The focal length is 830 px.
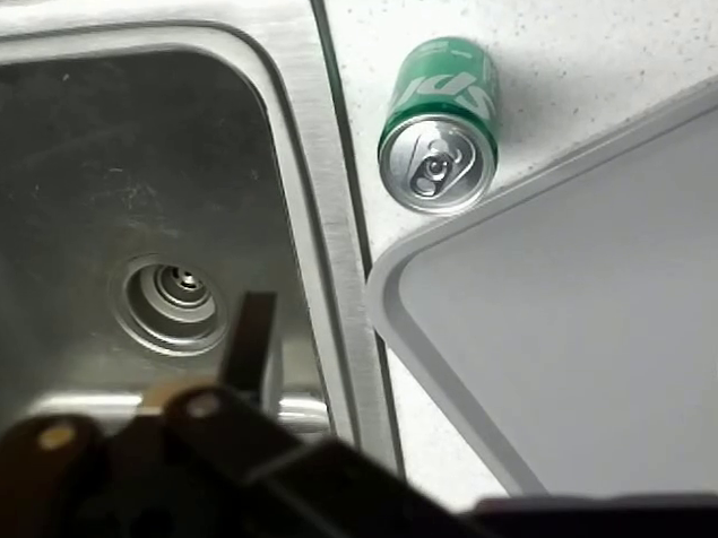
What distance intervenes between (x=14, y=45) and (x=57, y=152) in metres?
0.20

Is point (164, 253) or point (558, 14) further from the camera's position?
point (164, 253)

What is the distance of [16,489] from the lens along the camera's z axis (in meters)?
0.10

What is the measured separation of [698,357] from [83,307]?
54.4 cm

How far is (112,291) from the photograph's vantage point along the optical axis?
2.538ft

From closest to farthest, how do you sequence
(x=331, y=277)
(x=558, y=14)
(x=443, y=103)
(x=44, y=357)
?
(x=443, y=103) < (x=558, y=14) < (x=331, y=277) < (x=44, y=357)

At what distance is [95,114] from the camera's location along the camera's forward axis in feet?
2.17

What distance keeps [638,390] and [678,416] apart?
3.6 cm

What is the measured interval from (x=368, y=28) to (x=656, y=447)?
0.36 meters

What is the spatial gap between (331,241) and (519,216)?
0.398 feet

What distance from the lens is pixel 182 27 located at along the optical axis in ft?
1.56

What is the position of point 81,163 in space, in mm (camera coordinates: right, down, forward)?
(-235, -90, 693)

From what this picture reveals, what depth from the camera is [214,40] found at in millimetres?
476

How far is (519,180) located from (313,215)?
0.13 m

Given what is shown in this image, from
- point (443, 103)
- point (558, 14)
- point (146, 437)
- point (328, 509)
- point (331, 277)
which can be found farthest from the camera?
point (331, 277)

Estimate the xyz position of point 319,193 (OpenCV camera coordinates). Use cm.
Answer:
(-2.5, -4.8, 52.0)

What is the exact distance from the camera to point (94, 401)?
83.7 centimetres

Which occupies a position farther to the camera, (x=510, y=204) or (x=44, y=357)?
(x=44, y=357)

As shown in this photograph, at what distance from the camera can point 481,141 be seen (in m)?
0.38

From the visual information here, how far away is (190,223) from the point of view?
71.4 centimetres

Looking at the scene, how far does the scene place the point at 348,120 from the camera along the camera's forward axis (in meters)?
0.49

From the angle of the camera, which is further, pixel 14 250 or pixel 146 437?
pixel 14 250

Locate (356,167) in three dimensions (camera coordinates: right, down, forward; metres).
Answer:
(-0.002, -0.063, 0.509)
